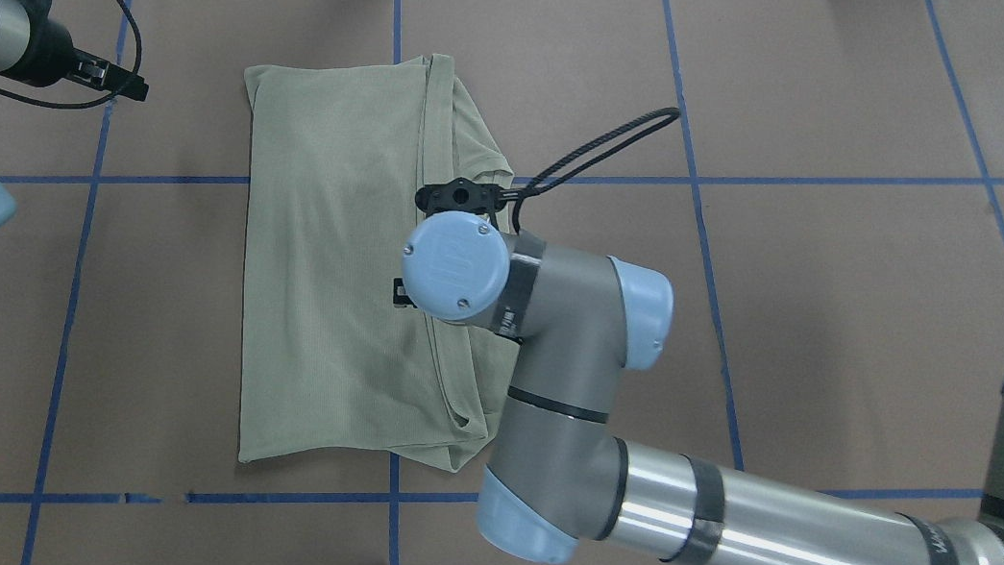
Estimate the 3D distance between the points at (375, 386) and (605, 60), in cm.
57.4
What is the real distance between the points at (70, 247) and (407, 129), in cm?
46.3
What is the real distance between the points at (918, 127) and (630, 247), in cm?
46.1
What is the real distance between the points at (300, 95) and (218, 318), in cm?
32.4
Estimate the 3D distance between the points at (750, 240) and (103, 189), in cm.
85.2
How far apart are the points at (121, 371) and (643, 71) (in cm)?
81.0
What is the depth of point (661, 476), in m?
0.465
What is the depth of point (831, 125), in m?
0.935
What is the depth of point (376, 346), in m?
0.807
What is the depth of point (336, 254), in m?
0.851
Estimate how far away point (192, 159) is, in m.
0.905
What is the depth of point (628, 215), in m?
0.889
